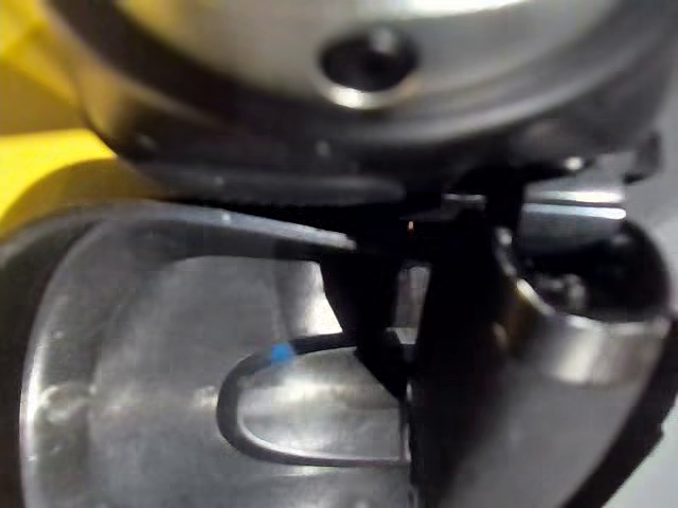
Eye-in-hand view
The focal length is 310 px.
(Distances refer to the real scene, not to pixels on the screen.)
dist the spot at pixel [505, 440] to the spot at pixel [556, 340]? Tell me briefly.
Answer:
Close to 1.7 cm.
Verify: the spot at pixel [227, 30] has smaller depth from the camera than the spot at pixel [584, 124].
Answer:
yes
Out of the spot at pixel [144, 382] and the spot at pixel [218, 168], which one is the farther away? Tell me briefly.
Answer:
My answer is the spot at pixel [144, 382].
Depth reading at the spot at pixel [505, 440]? Tell me briefly.
Answer:
Roughly 4.4 cm from the viewpoint.
How far are the spot at pixel [227, 30] and the spot at pixel [67, 386] from each other? Tell me briefly.
Answer:
I get 7.7 cm.
Compare the spot at pixel [67, 386] with the spot at pixel [556, 340]: which one is closer to the camera? Tell me briefly.
Answer:
That's the spot at pixel [556, 340].
So how far is the spot at pixel [584, 124] from the spot at pixel [144, 382]? Tell me briefly.
Answer:
Just about 12.4 cm.
